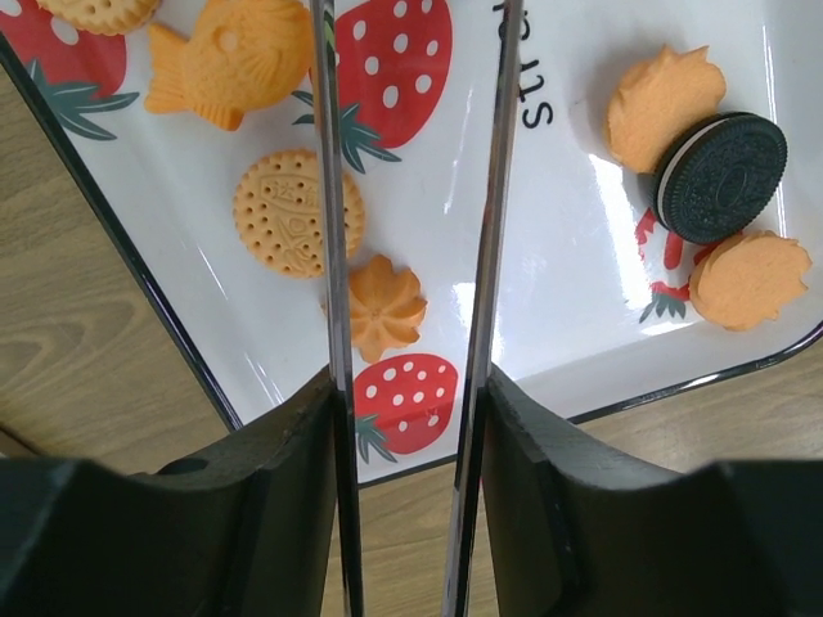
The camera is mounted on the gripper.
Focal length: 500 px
In image coordinates, the tray at pixel [598, 330] lies on the following side of the gripper: right.
Direction to move the gripper sideways, toward the orange cookie at pixel [666, 93]: right.
The way the orange cookie at pixel [666, 93] must go, vertically in the frame, to land at the tray at pixel [598, 330] is down.
Side of the black cookie at pixel [718, 174] the gripper is on (as seen in the image): left
In image terms, the vertical direction the black cookie at pixel [718, 174] must move to reach the tray at pixel [598, 330] is down.
